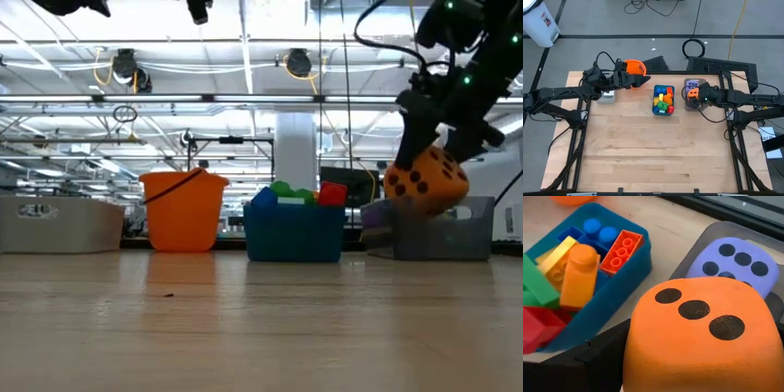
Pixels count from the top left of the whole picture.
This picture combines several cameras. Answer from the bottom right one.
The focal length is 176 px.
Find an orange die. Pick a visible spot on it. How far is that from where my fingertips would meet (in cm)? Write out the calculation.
Where the fingertips would meet: pixel (696, 325), depth ≈ 10.9 cm
Orange die: pixel (703, 340), depth ≈ 7.0 cm
Ahead = object depth - fingertip depth = 7.0 - 10.9 = -3.9 cm
Right of the fingertips ≈ -0.1 cm
Down from the fingertips ≈ 0.0 cm
Total distance = √(ahead² + right² + down²) = √((-3.9)² + (-0.1)² + 0.0²) = 3.9 cm
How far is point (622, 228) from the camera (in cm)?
24.5
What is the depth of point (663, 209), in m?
0.33
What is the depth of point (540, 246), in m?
0.23
